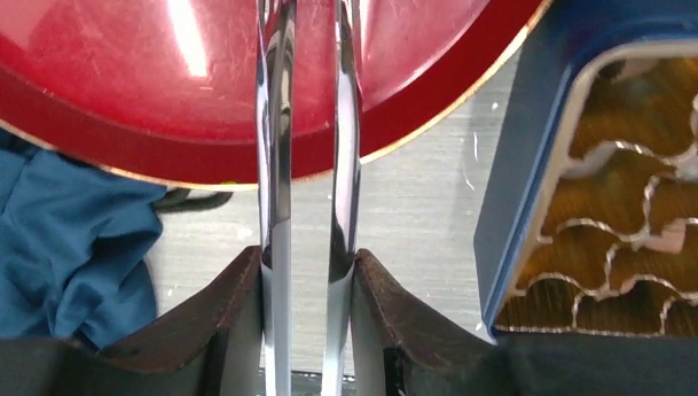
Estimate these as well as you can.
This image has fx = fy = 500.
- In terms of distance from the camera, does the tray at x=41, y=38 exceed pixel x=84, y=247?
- Nope
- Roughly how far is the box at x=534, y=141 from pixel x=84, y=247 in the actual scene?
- approx 0.258 m
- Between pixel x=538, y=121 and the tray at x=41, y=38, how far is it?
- Just about 0.223 m.
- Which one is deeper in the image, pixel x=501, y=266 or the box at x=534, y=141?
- Pixel x=501, y=266 is the more distant one.
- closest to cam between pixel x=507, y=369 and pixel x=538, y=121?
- Pixel x=507, y=369 sits closer.
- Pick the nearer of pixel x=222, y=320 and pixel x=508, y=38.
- pixel x=222, y=320
